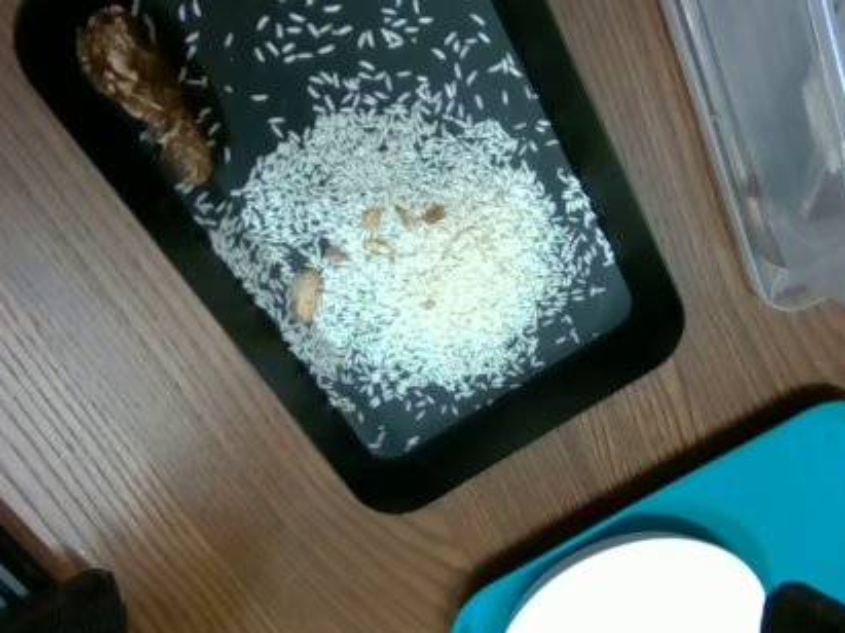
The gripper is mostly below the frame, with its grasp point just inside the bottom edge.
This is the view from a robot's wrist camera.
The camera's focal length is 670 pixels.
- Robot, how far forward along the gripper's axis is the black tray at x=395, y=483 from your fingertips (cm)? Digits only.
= 23.0
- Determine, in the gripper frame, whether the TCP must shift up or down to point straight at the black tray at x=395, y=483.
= down
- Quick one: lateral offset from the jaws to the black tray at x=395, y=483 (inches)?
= 1.1 to the left
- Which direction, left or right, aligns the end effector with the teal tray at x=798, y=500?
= right
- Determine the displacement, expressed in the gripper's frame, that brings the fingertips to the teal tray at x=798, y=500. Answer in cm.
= 22.8 to the right, then 19.3 down, then 28.1 forward
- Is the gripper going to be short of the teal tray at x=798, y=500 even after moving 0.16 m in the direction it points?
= Yes.
